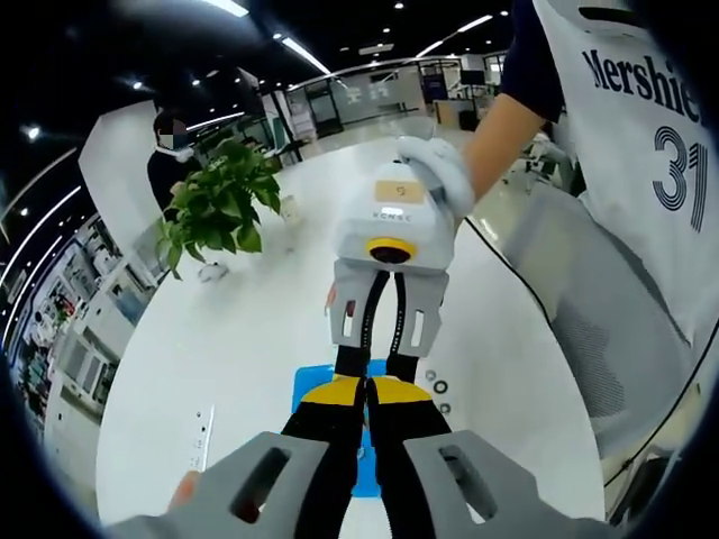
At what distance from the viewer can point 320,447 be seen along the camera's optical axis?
5.1cm

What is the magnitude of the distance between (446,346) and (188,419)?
1.588ft

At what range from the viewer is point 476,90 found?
3.555 metres

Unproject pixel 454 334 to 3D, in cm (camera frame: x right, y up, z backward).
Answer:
(13.5, -9.5, -32.3)

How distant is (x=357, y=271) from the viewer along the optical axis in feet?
0.566

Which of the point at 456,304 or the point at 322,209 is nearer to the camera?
the point at 456,304

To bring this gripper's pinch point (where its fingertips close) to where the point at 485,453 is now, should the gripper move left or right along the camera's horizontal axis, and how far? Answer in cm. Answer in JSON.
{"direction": "right", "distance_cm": 3.0}

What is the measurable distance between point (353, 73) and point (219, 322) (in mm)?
6465

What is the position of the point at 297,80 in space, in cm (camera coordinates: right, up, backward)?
(-168.6, 482.0, -440.0)

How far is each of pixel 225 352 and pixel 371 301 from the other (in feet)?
1.298

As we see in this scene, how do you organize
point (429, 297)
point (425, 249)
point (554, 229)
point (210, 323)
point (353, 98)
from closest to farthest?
point (425, 249)
point (429, 297)
point (554, 229)
point (210, 323)
point (353, 98)

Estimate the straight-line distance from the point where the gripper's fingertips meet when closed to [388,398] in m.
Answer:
0.029

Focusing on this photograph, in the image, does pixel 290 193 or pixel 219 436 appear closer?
pixel 219 436

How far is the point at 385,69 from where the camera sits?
4339 mm

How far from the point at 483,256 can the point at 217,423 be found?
580 mm

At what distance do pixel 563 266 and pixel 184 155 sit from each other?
1637 mm

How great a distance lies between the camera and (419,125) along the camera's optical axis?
100.2 centimetres

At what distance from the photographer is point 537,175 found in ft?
6.213

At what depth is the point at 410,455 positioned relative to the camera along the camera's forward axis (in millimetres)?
47

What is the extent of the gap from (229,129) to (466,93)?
218.34 inches

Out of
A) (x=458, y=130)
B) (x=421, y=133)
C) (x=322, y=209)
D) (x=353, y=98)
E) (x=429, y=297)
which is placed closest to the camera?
(x=429, y=297)

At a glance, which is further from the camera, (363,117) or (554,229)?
(363,117)

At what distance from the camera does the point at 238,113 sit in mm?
4161

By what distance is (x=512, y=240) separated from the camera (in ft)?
1.295

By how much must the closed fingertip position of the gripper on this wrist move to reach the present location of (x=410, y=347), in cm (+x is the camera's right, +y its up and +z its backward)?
(2.9, 0.5, -3.9)

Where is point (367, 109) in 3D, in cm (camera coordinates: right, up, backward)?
(11.4, 417.8, -514.1)

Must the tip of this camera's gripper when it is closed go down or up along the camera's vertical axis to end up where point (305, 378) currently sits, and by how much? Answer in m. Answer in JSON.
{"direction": "down", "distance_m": 0.085}
